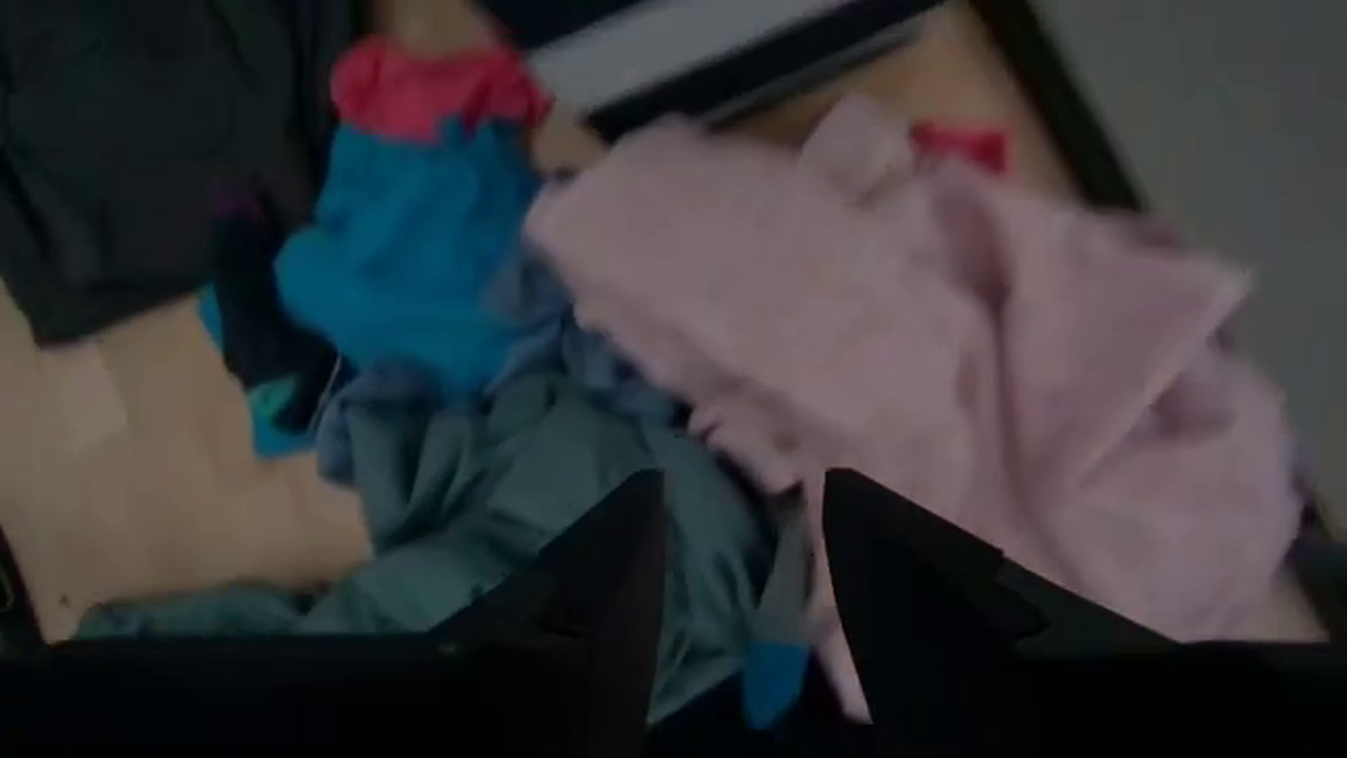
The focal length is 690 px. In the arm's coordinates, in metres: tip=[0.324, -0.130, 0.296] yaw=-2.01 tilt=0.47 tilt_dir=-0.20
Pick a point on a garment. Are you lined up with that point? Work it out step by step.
Garment: at (937, 333)
Spot straight below the gripper: (755, 461)
Error right in the picture ≈ 0.084 m
Error up in the picture ≈ 0.061 m
Picture right, in the arm's axes = (cos(yaw), sin(yaw)) = (cos(-2.01), sin(-2.01)) = (-0.425, -0.905)
Picture up, in the arm's axes = (-sin(yaw), cos(yaw)) = (0.905, -0.425)
Move = error right · picture right + error up · picture up = 0.084 · (-0.425, -0.905) + 0.061 · (0.905, -0.425) = (0.020, -0.102) m
Goal = tip + move = (0.324, -0.130) + (0.020, -0.102) = (0.344, -0.232) m
Length of the move = √(0.020² + (-0.102)²) = 0.104 m
Lined up (within 0.02 m)? 0.104 ≥ 0.02, so no
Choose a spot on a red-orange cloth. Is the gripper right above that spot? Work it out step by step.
Red-orange cloth: at (400, 91)
Spot straight below the gripper: (755, 461)
Error right in the picture ≈ -0.219 m
Error up in the picture ≈ 0.225 m
Picture right, in the arm's axes = (cos(yaw), sin(yaw)) = (cos(-2.01), sin(-2.01)) = (-0.425, -0.905)
Picture up, in the arm's axes = (-sin(yaw), cos(yaw)) = (0.905, -0.425)
Move = error right · picture right + error up · picture up = -0.219 · (-0.425, -0.905) + 0.225 · (0.905, -0.425) = (0.297, 0.103) m
Goal = tip + move = (0.324, -0.130) + (0.297, 0.103) = (0.621, -0.027) m
Length of the move = √(0.297² + 0.103²) = 0.314 m
Lined up (within 0.02 m)? 0.314 ≥ 0.02, so no
